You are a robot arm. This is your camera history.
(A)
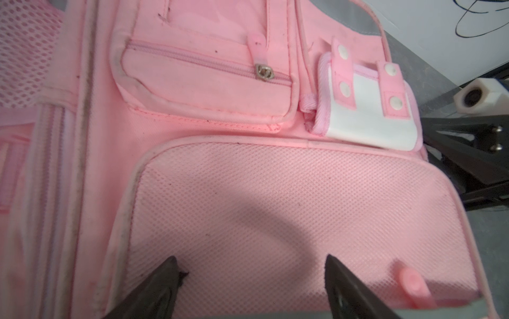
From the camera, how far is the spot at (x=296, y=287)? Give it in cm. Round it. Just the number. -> 10
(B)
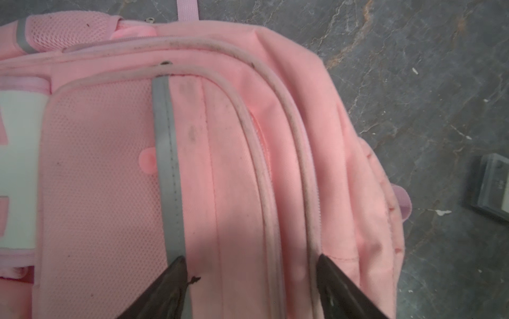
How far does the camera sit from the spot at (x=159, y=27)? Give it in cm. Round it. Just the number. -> 13
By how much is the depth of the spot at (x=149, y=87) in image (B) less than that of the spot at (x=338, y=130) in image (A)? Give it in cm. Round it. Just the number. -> 3
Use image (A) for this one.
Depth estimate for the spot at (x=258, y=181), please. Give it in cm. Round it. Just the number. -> 11
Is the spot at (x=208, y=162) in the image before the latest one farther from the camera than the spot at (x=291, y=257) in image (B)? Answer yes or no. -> yes
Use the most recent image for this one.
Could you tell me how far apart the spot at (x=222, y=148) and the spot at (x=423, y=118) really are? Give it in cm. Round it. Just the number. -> 24
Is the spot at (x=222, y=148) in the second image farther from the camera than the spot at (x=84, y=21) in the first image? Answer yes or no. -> no
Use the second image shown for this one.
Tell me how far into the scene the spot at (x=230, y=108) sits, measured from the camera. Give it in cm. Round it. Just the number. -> 9
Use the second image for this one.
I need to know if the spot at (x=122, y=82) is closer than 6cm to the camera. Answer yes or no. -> no
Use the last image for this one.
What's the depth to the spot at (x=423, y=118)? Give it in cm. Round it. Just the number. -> 20
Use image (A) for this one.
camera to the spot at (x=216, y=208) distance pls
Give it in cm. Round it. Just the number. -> 11
